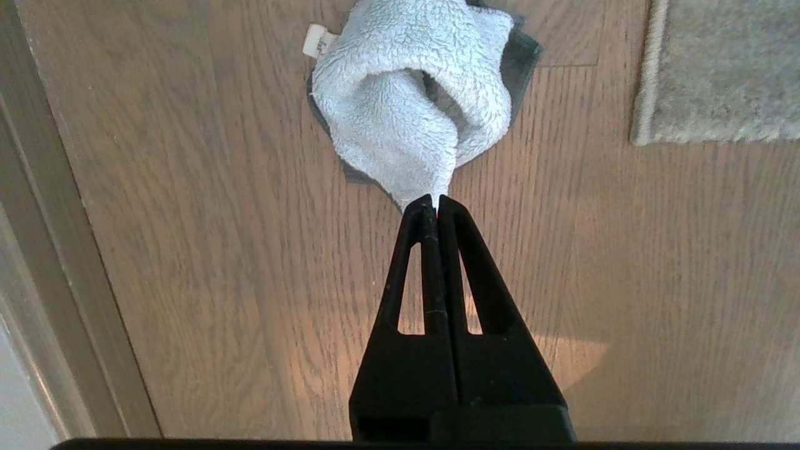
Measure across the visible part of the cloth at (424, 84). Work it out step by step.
True size ≈ 13.7 cm
Edges: (329, 134), (522, 34)
Size in the image = √((522 − 329)² + (134 − 34)²) = 217 px
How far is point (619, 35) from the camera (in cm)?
25.3
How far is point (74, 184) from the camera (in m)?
0.28
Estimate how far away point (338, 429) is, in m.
0.39
